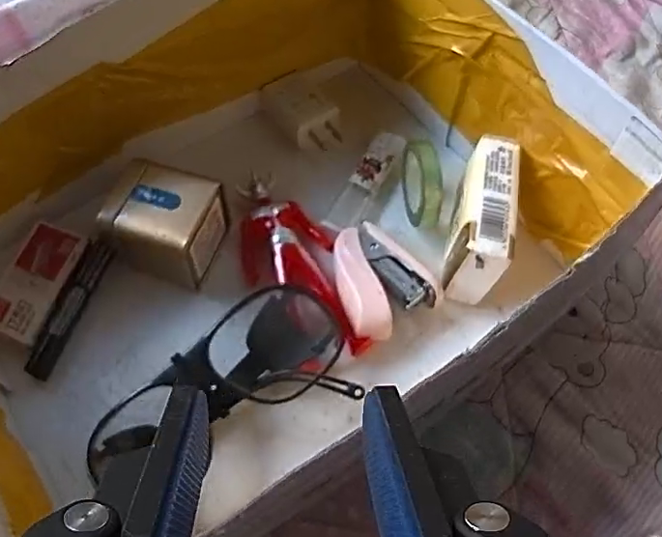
The depth of the spot at pixel 52,426 is 0.272 metres.
The spot at pixel 199,342 appears at a camera distance of 0.299 metres.
The picture puts the spot at pixel 622,342 at a depth of 0.312 metres.
The distance between the camera and the spot at pixel 433,536 comes out to 0.074 metres.
